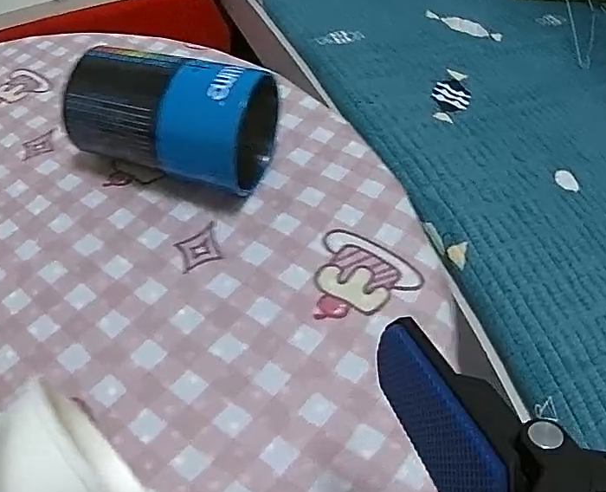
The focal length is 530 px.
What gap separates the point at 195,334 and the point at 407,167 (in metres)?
0.564

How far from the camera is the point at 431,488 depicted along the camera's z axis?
19.3 cm

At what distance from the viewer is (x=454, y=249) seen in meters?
0.651

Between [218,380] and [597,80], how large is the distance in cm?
101.3

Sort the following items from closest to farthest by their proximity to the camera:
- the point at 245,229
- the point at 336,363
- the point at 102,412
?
the point at 102,412, the point at 336,363, the point at 245,229

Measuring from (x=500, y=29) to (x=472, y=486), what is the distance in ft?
3.739

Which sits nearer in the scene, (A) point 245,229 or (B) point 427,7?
(A) point 245,229

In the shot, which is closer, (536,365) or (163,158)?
(163,158)

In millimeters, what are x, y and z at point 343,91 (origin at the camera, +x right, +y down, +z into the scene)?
(74, -254, 875)

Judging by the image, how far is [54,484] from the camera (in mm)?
124

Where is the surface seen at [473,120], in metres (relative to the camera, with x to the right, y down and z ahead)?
(0.281, -0.188, 0.817)

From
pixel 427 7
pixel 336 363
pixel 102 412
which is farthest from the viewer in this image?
pixel 427 7

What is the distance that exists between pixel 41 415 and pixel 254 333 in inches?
4.53

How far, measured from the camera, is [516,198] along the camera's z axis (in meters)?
0.704

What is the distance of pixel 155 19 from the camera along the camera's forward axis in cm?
125.2

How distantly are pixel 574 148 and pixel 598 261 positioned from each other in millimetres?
230

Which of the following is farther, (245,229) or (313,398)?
(245,229)

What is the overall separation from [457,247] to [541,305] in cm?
13.2

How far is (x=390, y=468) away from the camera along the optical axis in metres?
0.199

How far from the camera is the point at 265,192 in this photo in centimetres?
29.6

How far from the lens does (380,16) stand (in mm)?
1043

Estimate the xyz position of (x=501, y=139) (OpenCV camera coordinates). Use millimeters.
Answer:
(316, -151, 784)

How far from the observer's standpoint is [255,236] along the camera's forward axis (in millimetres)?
274
